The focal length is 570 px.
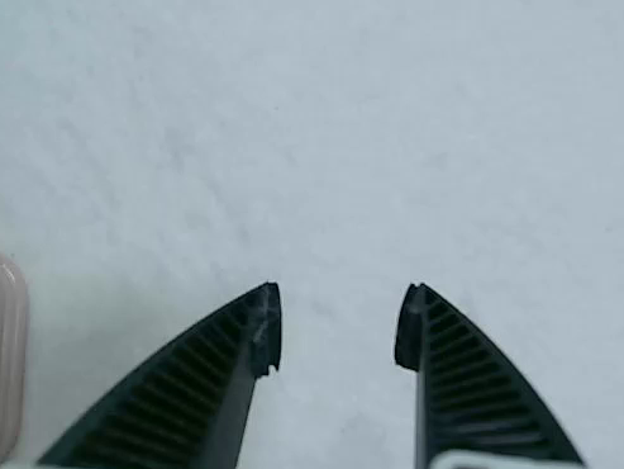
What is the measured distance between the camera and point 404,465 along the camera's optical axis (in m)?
0.201

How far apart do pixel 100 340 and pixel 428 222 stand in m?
0.128

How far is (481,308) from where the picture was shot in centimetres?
20.9

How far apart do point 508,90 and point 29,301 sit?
0.651 ft

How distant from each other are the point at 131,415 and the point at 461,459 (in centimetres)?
5.2

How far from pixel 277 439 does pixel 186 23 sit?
0.160 meters

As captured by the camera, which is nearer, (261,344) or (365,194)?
(261,344)

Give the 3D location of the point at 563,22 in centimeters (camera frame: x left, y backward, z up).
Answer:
(-10.0, -23.1, 8.5)

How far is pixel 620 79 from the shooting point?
22.7 cm

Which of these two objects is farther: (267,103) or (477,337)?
(267,103)

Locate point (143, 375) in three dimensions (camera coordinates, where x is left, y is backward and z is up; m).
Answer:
(0.030, -0.103, -0.025)

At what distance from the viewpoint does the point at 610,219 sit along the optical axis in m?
0.215

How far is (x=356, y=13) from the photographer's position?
0.748 feet

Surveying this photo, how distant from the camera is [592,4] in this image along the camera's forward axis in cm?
23.3

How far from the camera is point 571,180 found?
218 millimetres

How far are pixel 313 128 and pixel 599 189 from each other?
109 mm

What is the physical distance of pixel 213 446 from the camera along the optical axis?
9.5 cm

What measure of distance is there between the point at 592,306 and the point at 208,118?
0.514 ft

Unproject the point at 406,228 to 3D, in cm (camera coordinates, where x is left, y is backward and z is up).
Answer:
(-3.5, -21.4, 0.2)

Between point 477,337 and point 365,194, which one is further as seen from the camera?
point 365,194

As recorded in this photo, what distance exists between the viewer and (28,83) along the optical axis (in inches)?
8.84
